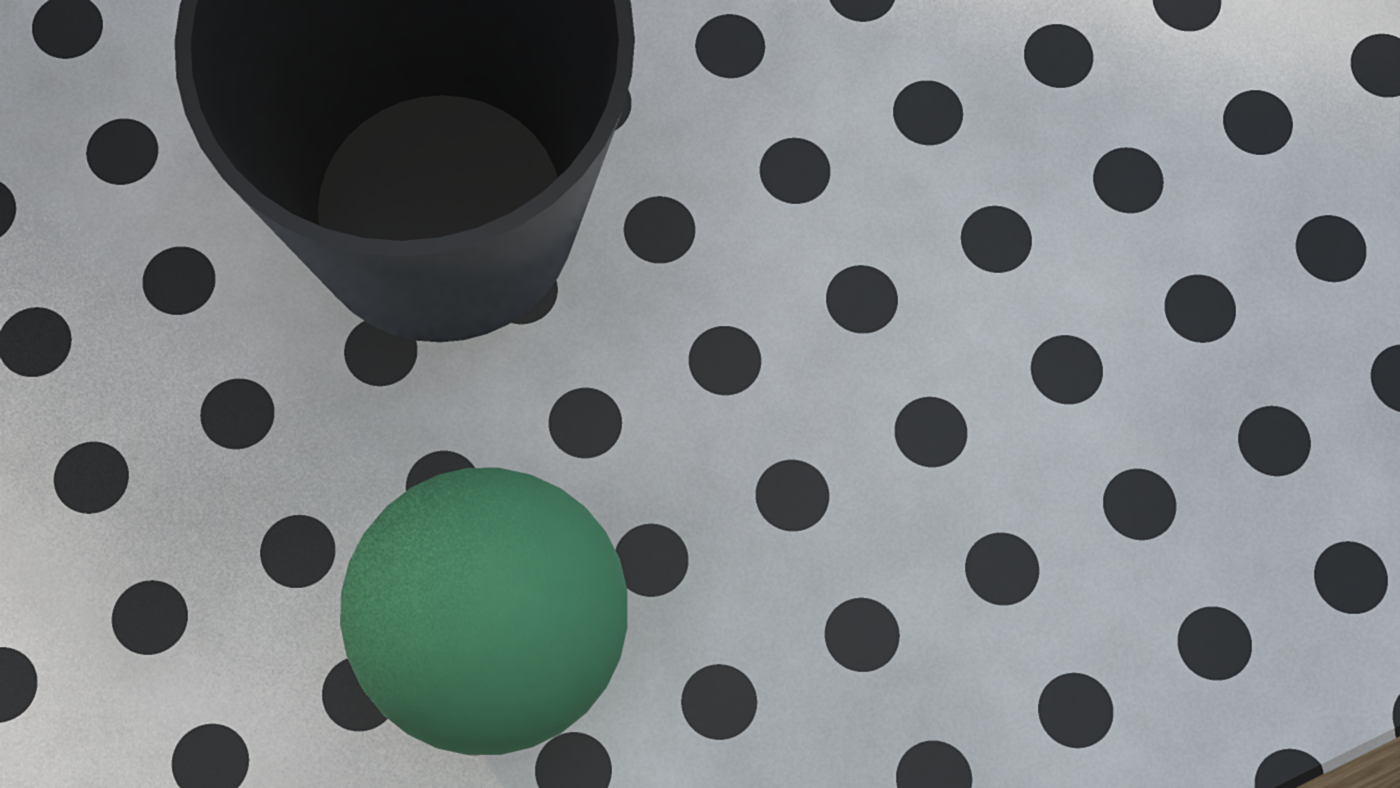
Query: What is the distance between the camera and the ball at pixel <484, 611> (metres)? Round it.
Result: 0.45 meters.
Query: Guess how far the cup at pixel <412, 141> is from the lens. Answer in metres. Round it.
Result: 0.53 meters.
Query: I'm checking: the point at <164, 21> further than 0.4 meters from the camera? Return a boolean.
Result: True
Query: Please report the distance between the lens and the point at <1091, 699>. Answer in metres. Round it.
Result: 0.50 meters.
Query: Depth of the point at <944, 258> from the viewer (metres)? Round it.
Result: 0.53 meters.
